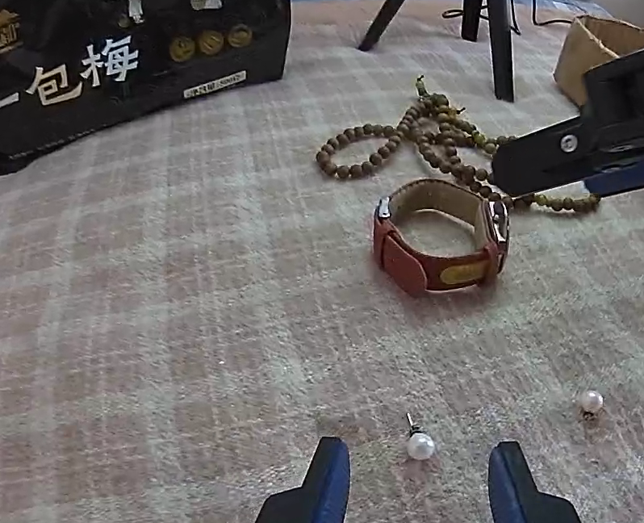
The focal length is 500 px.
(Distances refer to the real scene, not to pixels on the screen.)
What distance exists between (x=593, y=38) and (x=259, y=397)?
31.7 centimetres

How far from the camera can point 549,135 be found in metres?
0.136

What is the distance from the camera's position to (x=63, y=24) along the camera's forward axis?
257 millimetres

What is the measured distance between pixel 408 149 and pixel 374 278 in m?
0.104

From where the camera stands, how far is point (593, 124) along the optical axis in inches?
4.44

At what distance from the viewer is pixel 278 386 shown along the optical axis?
0.174 meters

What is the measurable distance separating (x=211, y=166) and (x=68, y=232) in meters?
0.086

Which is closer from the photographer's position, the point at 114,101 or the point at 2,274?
the point at 2,274

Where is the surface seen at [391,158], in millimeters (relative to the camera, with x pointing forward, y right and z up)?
(273, 38, 58)

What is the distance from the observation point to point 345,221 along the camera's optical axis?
0.237 meters

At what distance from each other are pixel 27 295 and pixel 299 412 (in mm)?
144

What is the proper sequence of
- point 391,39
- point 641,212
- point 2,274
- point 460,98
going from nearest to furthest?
1. point 2,274
2. point 641,212
3. point 460,98
4. point 391,39

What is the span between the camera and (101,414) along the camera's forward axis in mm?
165

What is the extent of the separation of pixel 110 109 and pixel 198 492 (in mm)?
258

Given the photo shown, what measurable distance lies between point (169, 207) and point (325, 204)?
8.0 cm

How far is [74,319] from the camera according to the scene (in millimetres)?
197

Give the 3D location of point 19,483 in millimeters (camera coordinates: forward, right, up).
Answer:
(144, -115, -73)

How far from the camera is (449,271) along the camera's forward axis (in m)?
0.193

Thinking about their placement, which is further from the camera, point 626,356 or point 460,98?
point 460,98

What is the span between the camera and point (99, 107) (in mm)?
299

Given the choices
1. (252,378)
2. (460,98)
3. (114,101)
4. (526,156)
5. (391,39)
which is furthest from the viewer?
(391,39)

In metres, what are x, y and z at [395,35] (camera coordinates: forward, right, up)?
(0.431, 0.061, 0.215)
